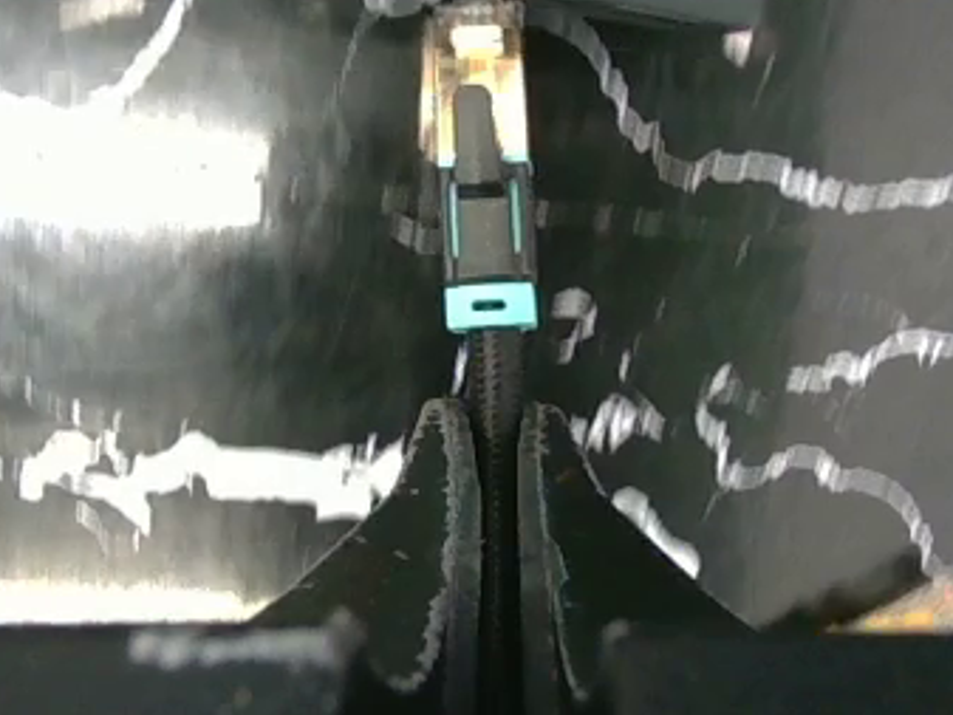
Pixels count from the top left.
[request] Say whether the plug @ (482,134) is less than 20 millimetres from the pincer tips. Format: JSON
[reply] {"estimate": false}
